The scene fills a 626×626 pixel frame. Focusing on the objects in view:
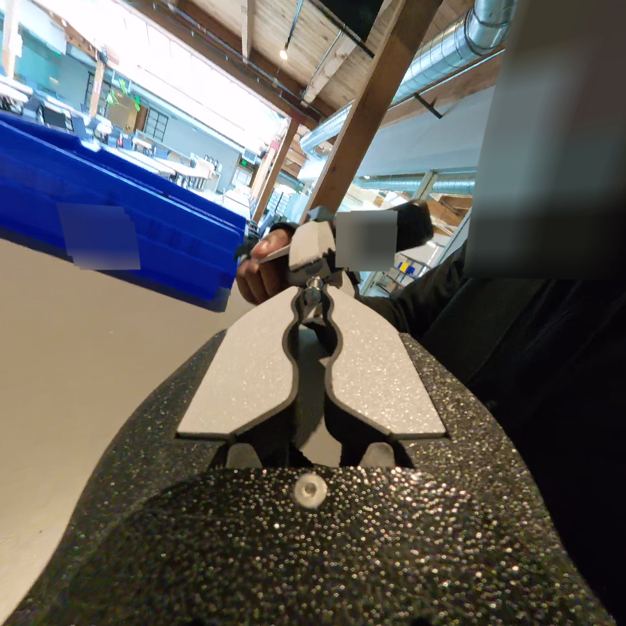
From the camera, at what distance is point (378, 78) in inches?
60.01

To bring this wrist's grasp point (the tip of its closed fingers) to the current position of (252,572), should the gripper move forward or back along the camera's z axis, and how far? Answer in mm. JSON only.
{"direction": "back", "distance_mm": 104}

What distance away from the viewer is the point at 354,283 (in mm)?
264

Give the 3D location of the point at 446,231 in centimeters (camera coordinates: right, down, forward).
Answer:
(200.5, -121.9, 393.5)

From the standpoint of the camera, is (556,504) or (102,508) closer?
(102,508)

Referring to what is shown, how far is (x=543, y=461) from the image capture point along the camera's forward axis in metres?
0.23

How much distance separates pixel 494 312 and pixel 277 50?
6.01 meters

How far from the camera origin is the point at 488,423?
6.7 cm

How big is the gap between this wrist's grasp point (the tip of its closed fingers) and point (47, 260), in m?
0.31

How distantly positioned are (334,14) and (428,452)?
2349mm

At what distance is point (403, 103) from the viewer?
3.88 meters

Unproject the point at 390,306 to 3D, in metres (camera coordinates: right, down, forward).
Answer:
(0.137, -0.011, 0.464)

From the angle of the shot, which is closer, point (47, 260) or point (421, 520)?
point (421, 520)

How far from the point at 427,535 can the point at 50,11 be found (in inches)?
314.49

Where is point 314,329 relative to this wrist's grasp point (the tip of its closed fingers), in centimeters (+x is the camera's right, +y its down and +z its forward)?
(0.2, 3.6, 27.5)

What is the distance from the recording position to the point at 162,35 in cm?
456.9

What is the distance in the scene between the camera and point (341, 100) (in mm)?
4659

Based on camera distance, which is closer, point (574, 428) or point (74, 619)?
point (74, 619)

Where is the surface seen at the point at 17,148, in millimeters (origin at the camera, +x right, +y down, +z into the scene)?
(-286, -159, 254)

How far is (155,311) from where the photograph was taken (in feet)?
0.92

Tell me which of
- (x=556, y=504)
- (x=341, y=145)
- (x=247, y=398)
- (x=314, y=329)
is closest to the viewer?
(x=247, y=398)

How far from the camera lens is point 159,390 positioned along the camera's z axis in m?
0.07

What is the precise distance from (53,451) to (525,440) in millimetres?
355

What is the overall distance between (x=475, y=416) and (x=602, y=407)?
244 millimetres

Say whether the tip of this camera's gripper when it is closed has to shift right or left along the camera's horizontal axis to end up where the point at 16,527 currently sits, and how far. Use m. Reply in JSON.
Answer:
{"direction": "left", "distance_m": 0.120}

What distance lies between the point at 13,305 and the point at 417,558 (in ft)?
0.98

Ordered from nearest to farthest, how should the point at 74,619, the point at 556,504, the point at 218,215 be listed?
1. the point at 74,619
2. the point at 556,504
3. the point at 218,215
